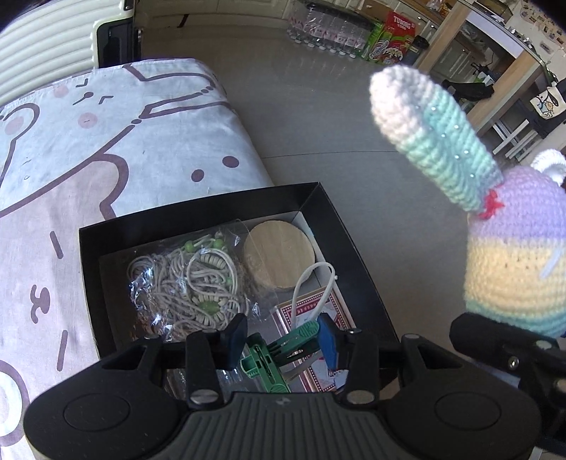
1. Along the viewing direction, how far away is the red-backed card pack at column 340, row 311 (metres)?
I'd say 0.23 m.
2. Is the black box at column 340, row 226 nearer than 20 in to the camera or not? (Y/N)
Y
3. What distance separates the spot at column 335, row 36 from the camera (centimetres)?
Its depth is about 91 cm.
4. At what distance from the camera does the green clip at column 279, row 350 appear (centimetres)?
Somewhere near 14 cm.
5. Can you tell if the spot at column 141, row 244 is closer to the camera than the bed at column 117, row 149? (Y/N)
Y
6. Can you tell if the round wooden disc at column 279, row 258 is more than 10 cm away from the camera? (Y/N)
Y
